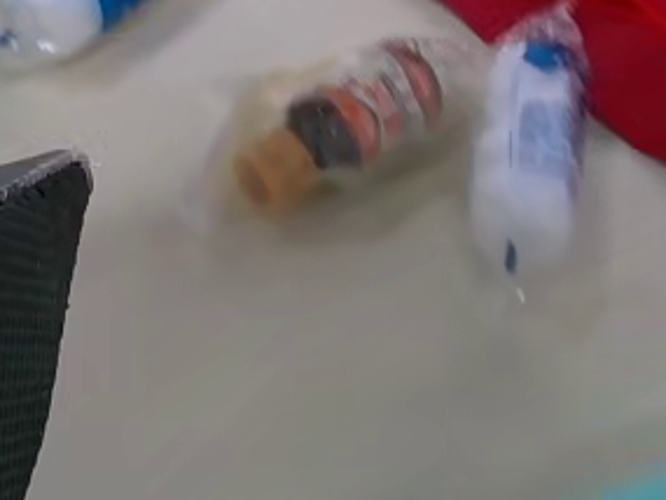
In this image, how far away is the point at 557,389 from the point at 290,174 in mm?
84

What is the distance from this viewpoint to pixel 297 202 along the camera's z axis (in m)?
0.244

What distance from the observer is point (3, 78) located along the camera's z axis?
0.908ft

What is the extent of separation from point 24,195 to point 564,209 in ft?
0.532

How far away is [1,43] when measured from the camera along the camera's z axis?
277 millimetres

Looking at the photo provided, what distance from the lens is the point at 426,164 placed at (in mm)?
254

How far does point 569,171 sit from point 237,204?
0.283 feet

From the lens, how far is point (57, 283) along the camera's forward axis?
92mm

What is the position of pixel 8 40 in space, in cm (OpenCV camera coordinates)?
(-10.2, -6.5, 27.6)

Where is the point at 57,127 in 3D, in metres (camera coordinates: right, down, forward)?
(-0.081, -0.036, 0.262)

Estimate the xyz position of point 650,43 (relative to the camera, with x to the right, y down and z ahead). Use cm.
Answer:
(9.6, -6.2, 27.2)

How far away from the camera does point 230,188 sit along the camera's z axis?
0.813ft

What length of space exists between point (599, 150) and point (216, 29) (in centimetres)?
12.7

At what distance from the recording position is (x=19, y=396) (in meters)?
0.081

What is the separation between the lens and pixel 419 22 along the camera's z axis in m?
0.296

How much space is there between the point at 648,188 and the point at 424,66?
0.069m

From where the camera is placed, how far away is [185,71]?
28.0 cm

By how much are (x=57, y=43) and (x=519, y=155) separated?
144mm
